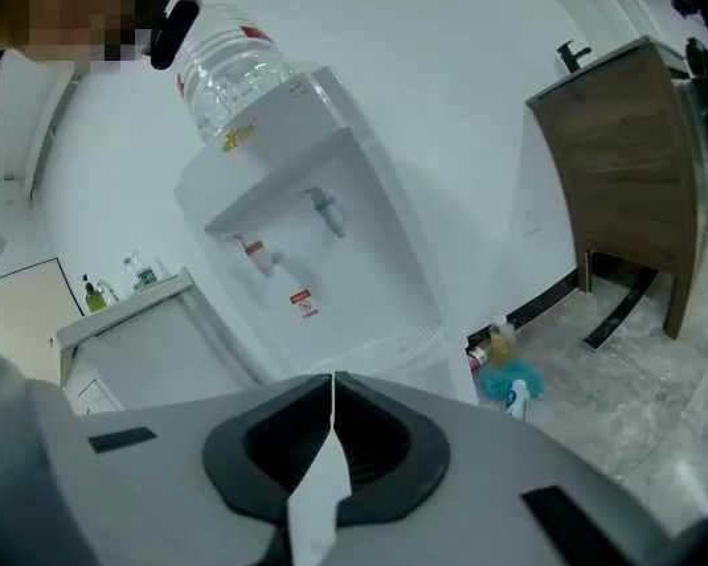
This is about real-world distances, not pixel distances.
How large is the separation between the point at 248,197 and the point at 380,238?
187mm

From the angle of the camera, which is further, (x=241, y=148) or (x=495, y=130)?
(x=495, y=130)

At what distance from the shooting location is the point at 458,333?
0.273 m

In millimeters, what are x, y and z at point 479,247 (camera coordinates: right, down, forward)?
(394, -105, 574)

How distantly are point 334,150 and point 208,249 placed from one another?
22.8 cm

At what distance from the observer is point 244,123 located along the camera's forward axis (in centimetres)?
18.8

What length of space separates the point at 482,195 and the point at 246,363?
1.038m

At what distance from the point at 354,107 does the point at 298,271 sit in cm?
22.8

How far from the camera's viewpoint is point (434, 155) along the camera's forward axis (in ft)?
1.622

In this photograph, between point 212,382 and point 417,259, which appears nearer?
point 417,259

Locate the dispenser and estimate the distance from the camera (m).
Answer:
[305,241], 0.271 m

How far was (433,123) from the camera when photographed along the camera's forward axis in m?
0.462

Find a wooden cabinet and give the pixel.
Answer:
[629,135]

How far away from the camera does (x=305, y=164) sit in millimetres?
224

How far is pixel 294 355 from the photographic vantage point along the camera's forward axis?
32.3 centimetres

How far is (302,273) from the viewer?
28.7cm

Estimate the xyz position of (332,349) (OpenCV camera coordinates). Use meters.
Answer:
(-0.034, 0.112, 0.325)

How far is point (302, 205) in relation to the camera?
254 mm

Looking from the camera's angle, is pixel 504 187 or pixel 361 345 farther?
pixel 504 187
